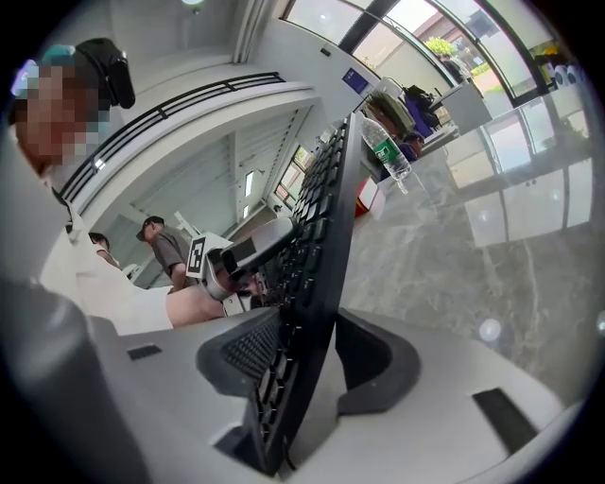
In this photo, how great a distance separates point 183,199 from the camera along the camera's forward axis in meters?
2.35

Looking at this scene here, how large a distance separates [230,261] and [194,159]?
273.3cm

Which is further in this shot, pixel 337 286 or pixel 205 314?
pixel 205 314

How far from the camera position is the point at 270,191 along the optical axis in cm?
472.8

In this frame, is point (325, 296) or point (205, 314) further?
point (205, 314)

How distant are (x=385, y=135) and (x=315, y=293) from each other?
1.462 feet

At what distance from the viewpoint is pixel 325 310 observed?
88 millimetres

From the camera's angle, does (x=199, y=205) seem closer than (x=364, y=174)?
No

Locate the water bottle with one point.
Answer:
(388, 152)

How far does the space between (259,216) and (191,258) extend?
4750 mm

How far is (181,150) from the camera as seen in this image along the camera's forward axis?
126.4 cm

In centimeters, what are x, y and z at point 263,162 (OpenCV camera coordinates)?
(-118.1, -220.0, 382.4)

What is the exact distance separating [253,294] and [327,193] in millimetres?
159

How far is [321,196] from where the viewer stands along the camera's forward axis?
0.398 feet

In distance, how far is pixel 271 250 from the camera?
151 mm

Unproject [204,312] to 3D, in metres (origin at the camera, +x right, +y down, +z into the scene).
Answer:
(-0.145, 0.111, 0.171)

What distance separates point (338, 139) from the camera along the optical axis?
12.6 cm

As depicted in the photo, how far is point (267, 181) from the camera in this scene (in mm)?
5049
